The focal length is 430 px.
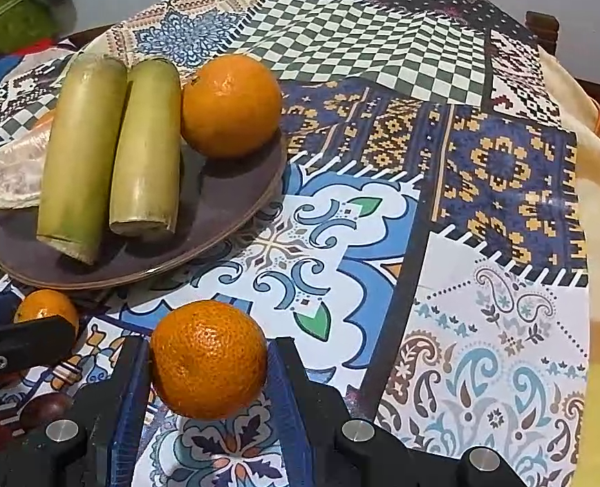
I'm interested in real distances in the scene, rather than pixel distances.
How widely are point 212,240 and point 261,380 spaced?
8.8cm

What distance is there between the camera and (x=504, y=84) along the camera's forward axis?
0.324 m

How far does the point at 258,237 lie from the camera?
213 millimetres

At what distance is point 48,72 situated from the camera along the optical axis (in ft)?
1.293

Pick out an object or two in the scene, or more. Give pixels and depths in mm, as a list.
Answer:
- patchwork tablecloth (494,342): 173 mm
- mandarin (209,360): 111 mm

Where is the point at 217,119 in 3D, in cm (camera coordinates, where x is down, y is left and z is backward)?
(-6.8, 4.4, -22.5)

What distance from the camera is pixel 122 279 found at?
0.178 m

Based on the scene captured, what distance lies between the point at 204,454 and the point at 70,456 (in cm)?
8.4

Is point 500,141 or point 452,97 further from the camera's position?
point 452,97

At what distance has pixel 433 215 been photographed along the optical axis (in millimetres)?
215

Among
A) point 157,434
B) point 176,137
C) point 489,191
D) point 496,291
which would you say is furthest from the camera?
point 489,191

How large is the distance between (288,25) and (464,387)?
0.400 m

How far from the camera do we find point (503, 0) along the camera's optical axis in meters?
1.151

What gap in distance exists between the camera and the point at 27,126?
318 mm

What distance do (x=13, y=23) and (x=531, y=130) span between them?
66.81 inches

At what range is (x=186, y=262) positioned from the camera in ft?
0.672

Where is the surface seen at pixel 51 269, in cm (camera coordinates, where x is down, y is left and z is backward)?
(1.4, 13.0, -19.9)

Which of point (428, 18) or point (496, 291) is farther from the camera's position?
point (428, 18)
